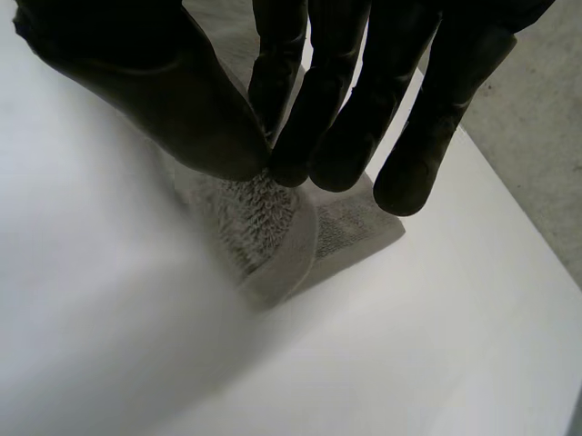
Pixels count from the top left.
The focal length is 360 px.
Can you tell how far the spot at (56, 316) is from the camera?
approx. 0.200 meters
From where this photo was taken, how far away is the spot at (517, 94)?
approx. 0.617 meters
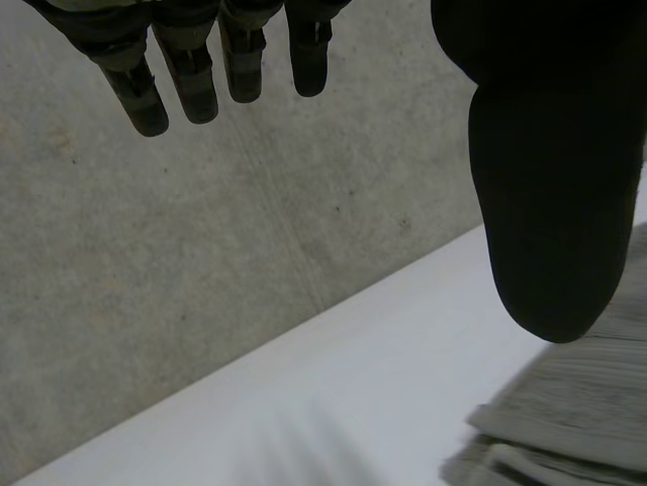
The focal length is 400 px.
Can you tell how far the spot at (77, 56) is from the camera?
approx. 0.562 meters
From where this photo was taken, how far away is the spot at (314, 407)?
approx. 0.402 meters
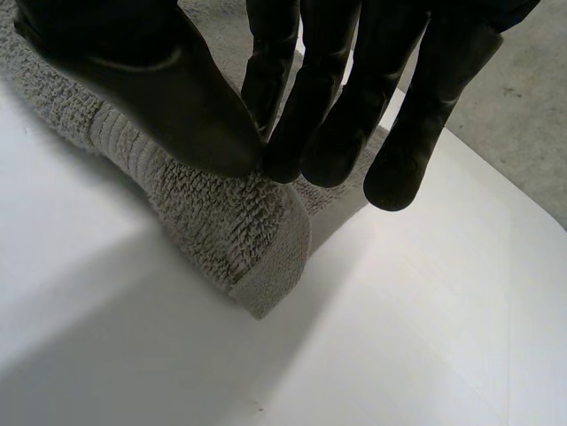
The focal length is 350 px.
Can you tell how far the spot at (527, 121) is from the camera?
approx. 0.583 meters
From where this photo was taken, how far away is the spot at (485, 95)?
approx. 0.601 meters
